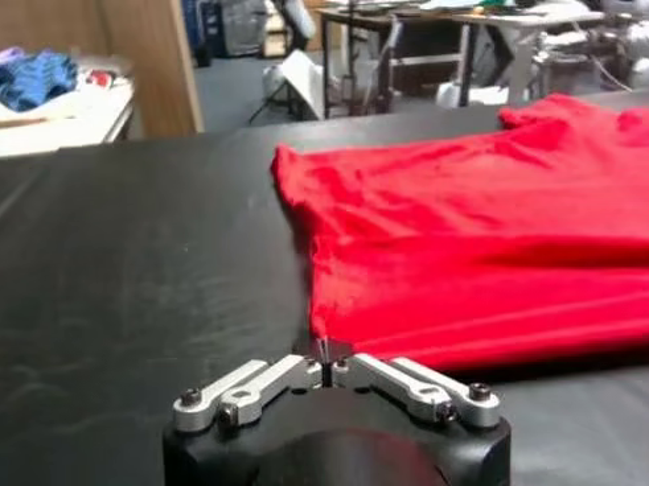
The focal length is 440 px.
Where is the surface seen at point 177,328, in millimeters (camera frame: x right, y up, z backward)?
(-88, -51, -256)

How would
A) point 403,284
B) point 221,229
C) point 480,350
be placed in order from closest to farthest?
point 480,350, point 403,284, point 221,229

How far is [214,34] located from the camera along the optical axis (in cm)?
601.6

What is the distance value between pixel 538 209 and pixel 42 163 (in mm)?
531

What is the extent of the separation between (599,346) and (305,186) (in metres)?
0.257

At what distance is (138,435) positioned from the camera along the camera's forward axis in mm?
195

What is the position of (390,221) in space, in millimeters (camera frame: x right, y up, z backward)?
(51, 17, -343)

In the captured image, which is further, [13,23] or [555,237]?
[13,23]

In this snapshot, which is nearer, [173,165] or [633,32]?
[173,165]

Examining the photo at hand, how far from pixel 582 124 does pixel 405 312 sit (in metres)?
0.383

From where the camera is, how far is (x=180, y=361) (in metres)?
0.234

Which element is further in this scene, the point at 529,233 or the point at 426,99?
the point at 426,99

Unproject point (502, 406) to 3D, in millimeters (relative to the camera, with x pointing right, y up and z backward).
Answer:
(84, -77, -209)

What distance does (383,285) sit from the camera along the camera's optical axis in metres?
0.275

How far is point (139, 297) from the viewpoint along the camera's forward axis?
28.1cm

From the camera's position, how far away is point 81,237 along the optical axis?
1.148ft

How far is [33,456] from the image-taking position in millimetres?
186

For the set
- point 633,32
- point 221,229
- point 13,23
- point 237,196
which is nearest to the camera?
point 221,229

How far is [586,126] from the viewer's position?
502mm

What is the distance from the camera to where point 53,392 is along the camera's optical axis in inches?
8.49

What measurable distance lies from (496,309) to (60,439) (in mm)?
235

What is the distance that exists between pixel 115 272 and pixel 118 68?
0.808m

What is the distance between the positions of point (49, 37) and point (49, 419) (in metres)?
1.262
